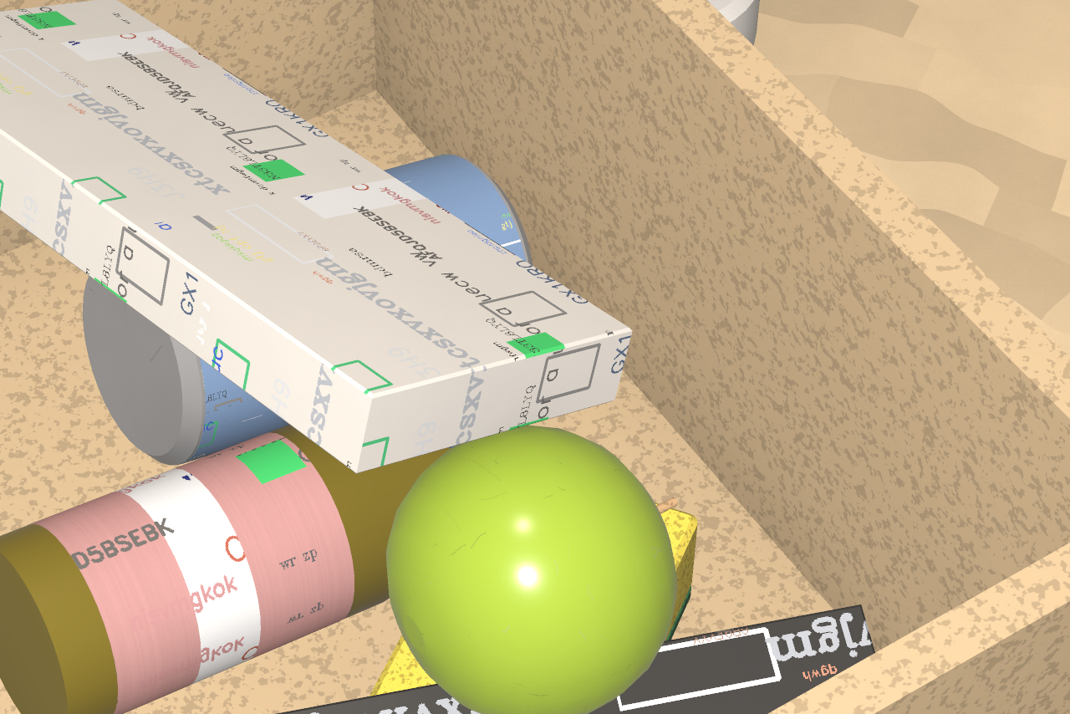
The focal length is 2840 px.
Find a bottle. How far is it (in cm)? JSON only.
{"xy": [192, 573], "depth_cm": 77.0}
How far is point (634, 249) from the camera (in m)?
0.89
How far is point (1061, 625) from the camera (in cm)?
68.4
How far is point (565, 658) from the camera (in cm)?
70.5
